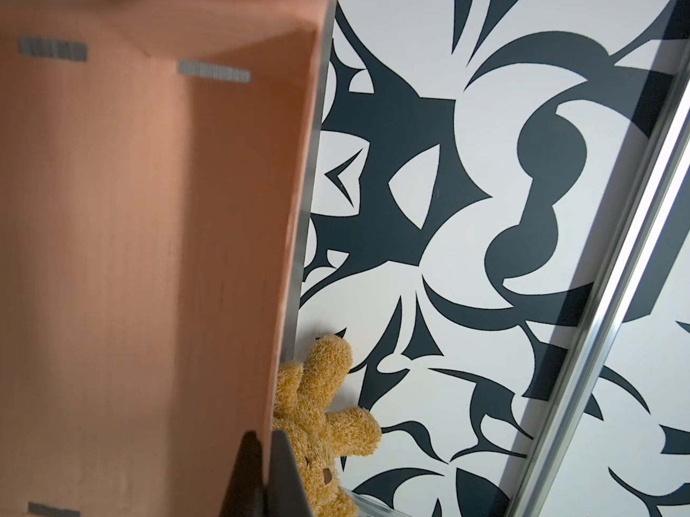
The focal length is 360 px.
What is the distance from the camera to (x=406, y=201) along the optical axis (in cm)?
58.0

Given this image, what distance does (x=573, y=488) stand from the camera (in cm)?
68.1

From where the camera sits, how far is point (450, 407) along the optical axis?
0.678 m

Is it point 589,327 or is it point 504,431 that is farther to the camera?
point 504,431

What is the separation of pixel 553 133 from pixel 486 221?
0.129 metres

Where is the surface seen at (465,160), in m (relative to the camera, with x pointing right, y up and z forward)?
(0.162, 0.132, 0.554)

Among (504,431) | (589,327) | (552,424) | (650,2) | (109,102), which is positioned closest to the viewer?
(109,102)

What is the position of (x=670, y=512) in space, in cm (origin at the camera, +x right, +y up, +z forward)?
(46.5, -34.9, 66.8)

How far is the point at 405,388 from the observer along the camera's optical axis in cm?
68.2

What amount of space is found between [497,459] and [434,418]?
4.46 inches

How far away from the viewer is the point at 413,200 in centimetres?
57.8

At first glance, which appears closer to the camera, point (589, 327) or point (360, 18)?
point (360, 18)

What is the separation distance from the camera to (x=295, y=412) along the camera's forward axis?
0.511m

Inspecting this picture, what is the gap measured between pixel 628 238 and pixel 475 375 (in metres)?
0.273

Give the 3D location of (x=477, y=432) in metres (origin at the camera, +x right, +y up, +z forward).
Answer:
(0.212, -0.275, 0.683)

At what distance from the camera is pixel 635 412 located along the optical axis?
626 mm

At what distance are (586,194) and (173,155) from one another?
0.574m

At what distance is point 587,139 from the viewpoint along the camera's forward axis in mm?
531

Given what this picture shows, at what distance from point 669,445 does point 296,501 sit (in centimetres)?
75.4

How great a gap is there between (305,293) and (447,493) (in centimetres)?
43.6

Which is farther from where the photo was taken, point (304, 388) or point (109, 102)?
point (304, 388)

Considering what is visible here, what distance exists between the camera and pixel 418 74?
52.4cm

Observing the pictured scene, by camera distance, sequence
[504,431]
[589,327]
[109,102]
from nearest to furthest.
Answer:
[109,102] < [589,327] < [504,431]
